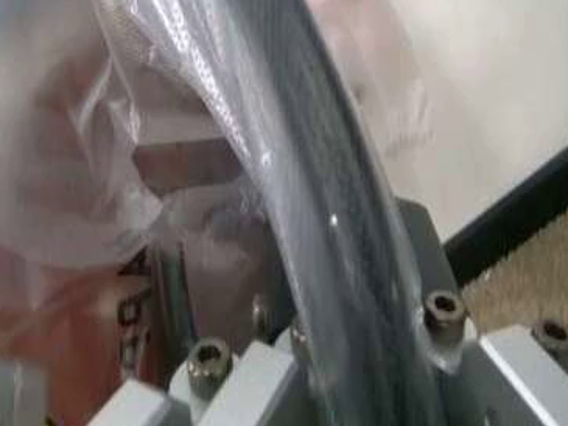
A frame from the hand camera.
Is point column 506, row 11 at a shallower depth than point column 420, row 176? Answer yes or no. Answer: yes
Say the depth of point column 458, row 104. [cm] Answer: 44.7
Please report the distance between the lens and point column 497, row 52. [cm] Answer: 42.8
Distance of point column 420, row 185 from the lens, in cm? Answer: 48.2
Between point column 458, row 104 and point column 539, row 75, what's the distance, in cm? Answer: 7.2
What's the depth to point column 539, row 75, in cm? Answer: 44.0
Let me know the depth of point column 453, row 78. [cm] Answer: 43.6
